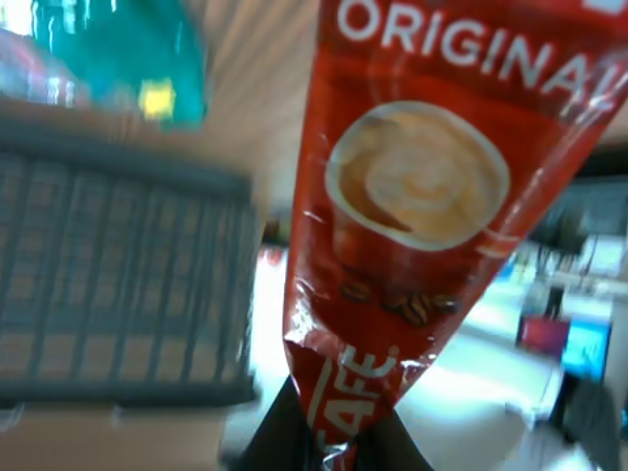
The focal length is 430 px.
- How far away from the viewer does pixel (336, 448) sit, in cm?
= 7.1
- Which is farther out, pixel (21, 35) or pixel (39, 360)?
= pixel (39, 360)
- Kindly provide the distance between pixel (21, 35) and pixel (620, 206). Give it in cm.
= 27.3
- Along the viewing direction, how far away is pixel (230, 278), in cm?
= 49.7
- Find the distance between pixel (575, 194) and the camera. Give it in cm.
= 21.6
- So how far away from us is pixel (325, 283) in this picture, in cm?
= 6.4
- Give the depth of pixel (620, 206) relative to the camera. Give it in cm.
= 21.5
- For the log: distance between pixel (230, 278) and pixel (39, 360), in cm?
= 19.8
